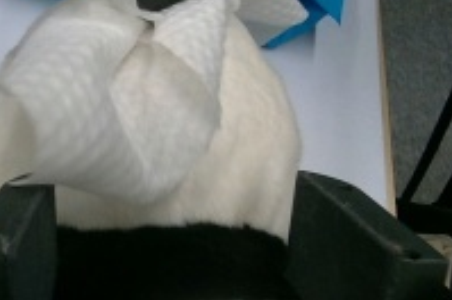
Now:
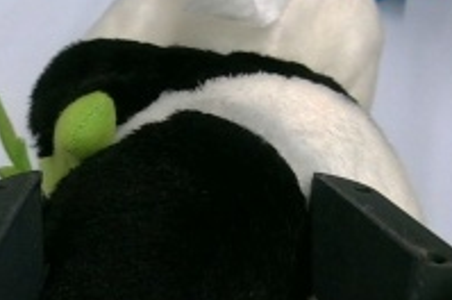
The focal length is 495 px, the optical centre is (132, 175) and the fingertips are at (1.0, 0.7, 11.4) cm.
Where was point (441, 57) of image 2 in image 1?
[352, 83]
